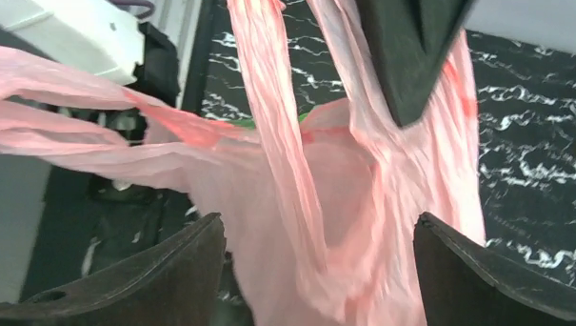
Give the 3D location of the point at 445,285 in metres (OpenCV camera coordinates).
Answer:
(0.042, 0.033, 0.108)

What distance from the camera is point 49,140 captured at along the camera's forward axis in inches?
9.88

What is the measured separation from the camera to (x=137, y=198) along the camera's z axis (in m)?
0.497

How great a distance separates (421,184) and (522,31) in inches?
25.95

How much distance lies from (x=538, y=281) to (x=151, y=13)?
601mm

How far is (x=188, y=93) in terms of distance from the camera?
22.07 inches

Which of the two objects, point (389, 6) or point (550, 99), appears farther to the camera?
point (550, 99)

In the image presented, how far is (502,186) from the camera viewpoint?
0.592 meters

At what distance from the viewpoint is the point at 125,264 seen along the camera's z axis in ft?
0.323

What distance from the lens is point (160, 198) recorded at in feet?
1.655

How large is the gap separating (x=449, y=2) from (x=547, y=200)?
546 millimetres

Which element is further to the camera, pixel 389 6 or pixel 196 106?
pixel 196 106

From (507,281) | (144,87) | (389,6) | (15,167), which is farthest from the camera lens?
(15,167)

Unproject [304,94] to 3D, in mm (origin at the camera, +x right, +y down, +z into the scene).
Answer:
(24, -97, 590)

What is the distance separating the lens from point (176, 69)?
0.445 meters

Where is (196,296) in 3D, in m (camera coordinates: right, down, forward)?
(-0.025, 0.037, 0.117)

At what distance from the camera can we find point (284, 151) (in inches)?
7.64

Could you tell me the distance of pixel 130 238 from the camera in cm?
48.1

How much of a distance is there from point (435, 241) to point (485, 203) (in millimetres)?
521

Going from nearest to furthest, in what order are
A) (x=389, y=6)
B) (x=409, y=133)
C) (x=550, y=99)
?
(x=389, y=6) → (x=409, y=133) → (x=550, y=99)

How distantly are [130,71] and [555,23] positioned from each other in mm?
730

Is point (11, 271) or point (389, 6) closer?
point (389, 6)

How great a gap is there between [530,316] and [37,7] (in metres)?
0.349
